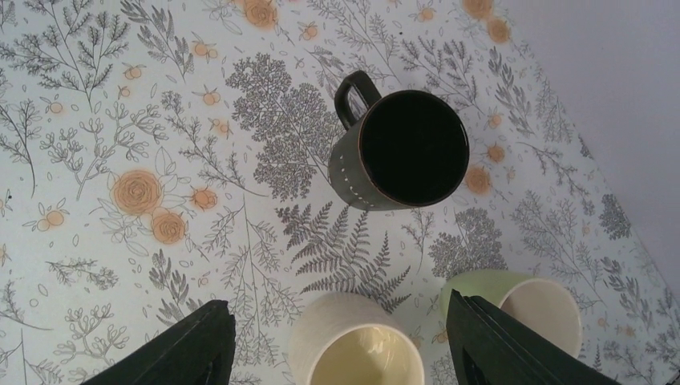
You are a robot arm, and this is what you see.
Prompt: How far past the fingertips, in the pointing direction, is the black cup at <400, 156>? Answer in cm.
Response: ~23.2 cm

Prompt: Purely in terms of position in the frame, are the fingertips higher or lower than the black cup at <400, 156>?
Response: Lower

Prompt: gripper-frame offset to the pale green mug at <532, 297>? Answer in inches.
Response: Right 6.2 in, down 5.3 in, forward 6.4 in

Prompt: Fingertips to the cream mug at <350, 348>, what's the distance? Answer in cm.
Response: ~26.0 cm

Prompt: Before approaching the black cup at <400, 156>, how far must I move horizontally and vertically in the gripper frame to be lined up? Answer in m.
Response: Right 0.046 m, down 0.032 m

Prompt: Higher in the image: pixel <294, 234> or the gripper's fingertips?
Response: Pixel <294, 234>

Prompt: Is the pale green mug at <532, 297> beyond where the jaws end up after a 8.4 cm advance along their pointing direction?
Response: Yes

